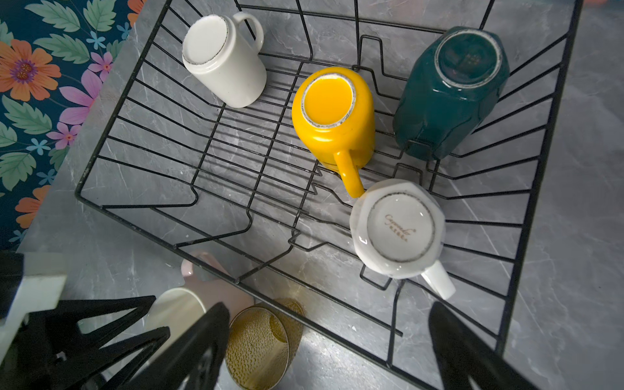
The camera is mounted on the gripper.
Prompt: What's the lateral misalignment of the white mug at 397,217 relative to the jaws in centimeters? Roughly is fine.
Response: About 5 cm to the right, I think.

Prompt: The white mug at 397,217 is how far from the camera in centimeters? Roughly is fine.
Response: Roughly 16 cm.

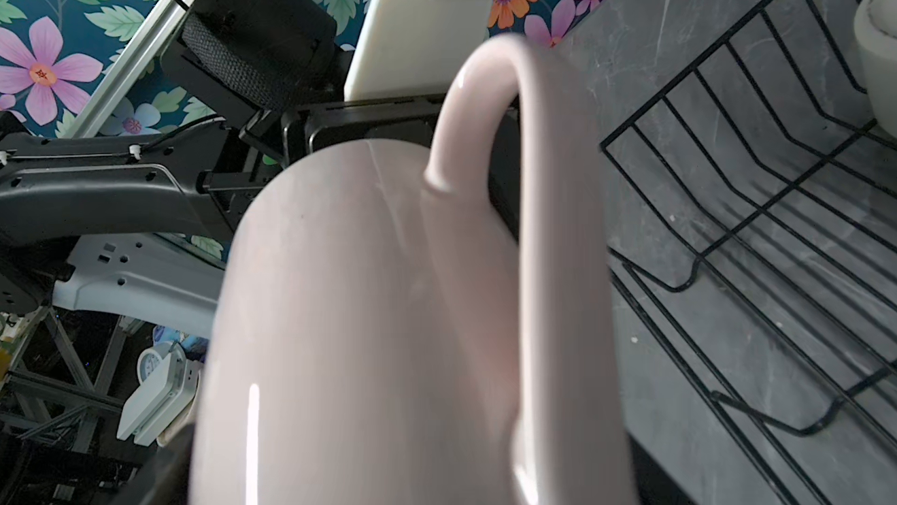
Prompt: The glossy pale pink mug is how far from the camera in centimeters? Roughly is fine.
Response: Roughly 6 cm.

